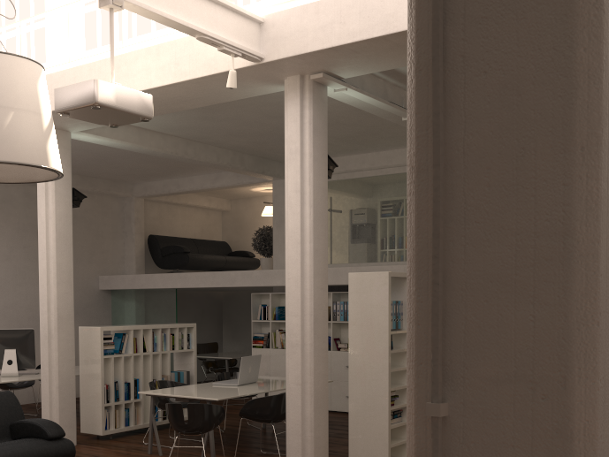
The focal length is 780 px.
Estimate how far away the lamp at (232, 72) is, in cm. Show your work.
Opposite edges: (232, 55), (232, 89)
Physical span ~ 36.7 cm
Span in the image = 89 - 55 = 34 px
Depth = focal length * physical span / span in the image = 780 * 36.7 / 34 = 841.9 cm
